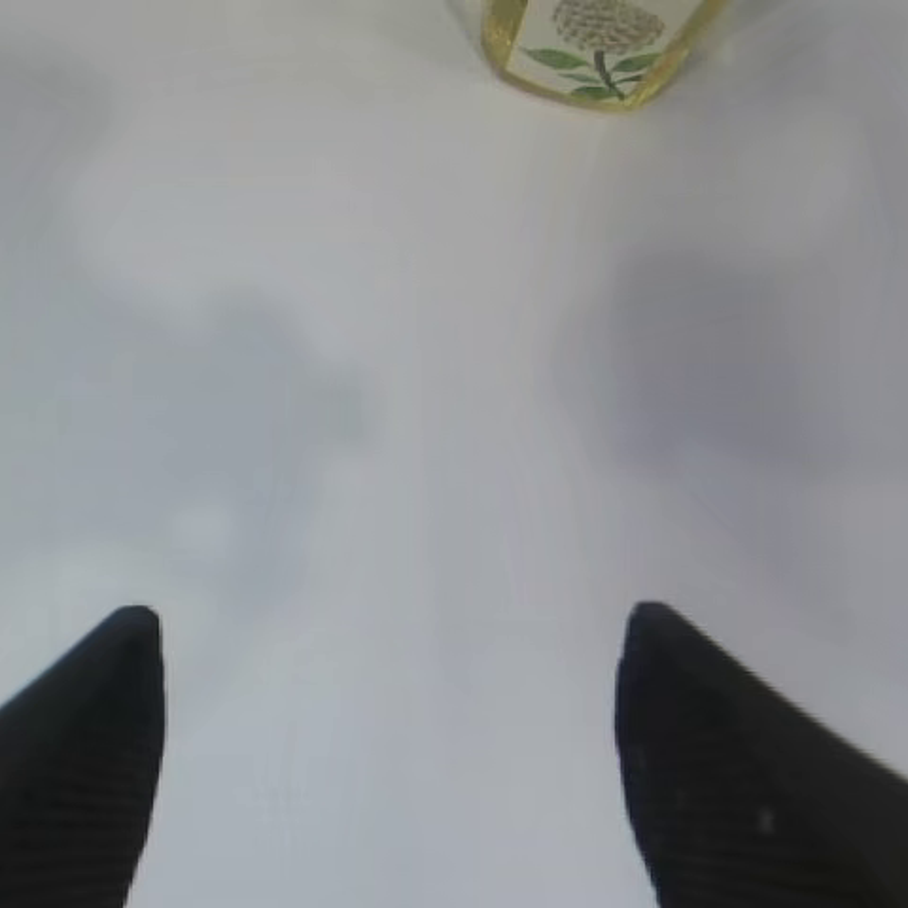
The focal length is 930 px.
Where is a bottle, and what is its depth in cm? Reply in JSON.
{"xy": [604, 55], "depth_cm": 25.5}
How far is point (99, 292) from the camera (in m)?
0.276
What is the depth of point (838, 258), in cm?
28.6
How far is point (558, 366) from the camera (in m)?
0.279
